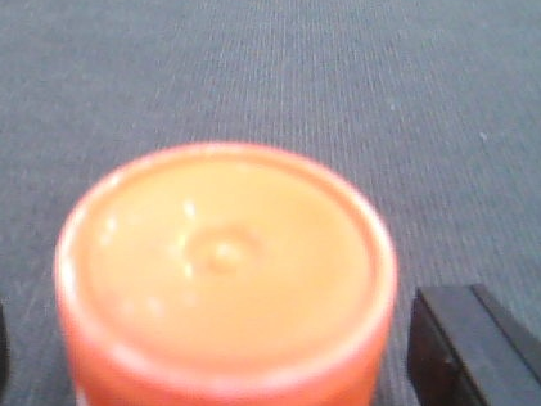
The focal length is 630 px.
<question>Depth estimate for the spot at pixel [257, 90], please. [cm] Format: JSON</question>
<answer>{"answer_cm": 25.0}</answer>
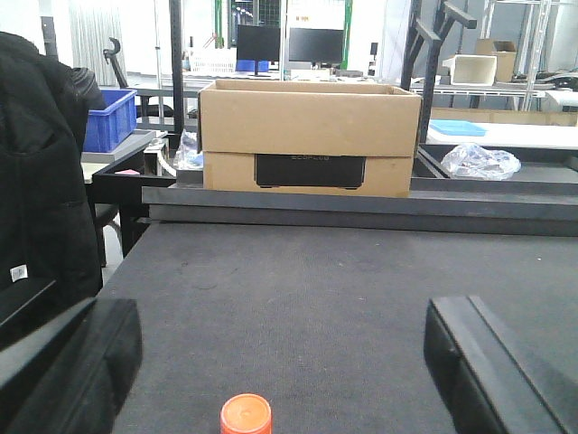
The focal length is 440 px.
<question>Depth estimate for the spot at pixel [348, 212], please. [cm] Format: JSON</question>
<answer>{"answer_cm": 96.1}</answer>
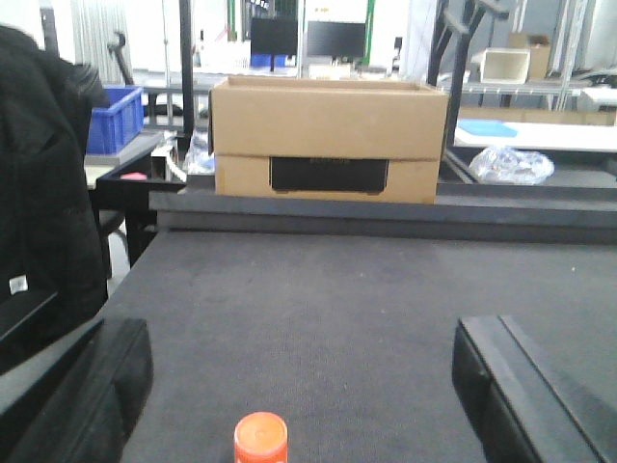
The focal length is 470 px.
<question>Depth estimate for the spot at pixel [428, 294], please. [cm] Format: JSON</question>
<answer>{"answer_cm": 76.7}</answer>
